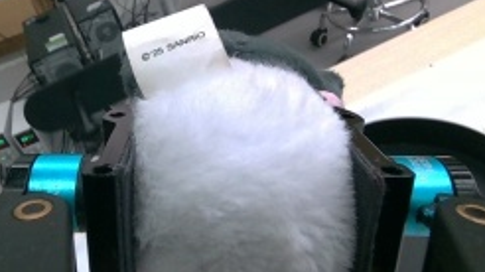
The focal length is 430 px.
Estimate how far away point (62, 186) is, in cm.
7.9
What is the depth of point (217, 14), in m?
0.21
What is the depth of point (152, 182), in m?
0.08
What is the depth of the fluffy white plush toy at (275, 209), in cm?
8.1
